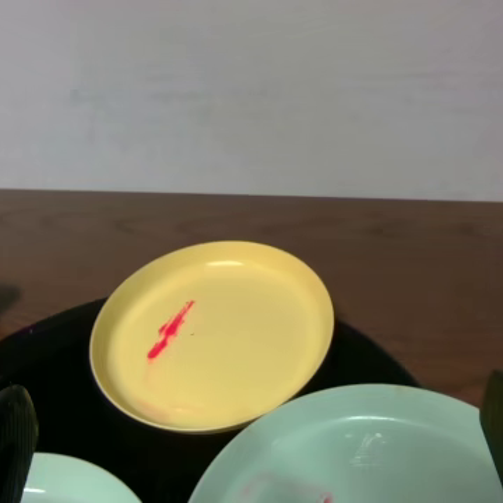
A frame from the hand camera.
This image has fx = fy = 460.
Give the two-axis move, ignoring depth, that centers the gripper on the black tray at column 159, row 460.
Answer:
Left by 5.1 centimeters, down by 15.3 centimeters.
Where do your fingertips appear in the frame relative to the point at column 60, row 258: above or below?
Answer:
Below.
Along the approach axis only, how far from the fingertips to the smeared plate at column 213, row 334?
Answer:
21.6 centimeters.
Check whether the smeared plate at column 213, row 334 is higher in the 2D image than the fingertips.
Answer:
Yes.
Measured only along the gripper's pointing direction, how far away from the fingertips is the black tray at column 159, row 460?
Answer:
11.9 centimeters.
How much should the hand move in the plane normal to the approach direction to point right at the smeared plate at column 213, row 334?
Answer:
Left by 2.6 centimeters, down by 13.1 centimeters.
